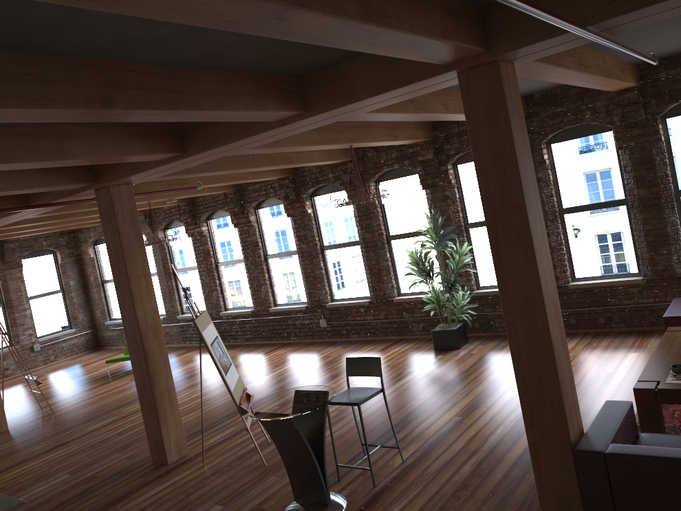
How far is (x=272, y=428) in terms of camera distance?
4.89 m

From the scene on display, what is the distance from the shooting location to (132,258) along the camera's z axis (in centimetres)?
660

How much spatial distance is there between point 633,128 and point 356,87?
16.3 feet

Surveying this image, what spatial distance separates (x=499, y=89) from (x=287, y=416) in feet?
9.09

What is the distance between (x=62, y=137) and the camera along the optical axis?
15.0 feet

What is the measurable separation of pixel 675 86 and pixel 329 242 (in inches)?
238

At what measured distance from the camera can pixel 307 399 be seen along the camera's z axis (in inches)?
193

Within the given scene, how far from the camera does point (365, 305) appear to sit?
10.7 m

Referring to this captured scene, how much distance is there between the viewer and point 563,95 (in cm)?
810

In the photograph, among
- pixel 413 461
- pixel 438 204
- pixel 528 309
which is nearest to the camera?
pixel 528 309

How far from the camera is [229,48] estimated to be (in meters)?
3.47

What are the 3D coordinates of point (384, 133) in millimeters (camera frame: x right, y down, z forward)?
(590, -1655, 8172)

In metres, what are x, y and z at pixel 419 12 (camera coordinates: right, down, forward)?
(0.40, -1.22, 3.01)

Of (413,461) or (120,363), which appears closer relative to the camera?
(413,461)

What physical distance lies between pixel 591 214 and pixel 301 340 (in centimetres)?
582

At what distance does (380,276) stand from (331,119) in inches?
228

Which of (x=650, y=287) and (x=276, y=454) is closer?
(x=276, y=454)

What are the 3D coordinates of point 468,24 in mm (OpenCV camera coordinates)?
(746, -1344, 3488)

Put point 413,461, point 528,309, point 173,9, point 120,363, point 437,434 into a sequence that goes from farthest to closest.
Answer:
1. point 120,363
2. point 437,434
3. point 413,461
4. point 528,309
5. point 173,9

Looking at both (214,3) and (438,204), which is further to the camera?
(438,204)

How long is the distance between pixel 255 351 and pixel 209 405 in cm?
305

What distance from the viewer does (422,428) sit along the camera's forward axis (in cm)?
630

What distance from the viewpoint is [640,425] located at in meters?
4.78
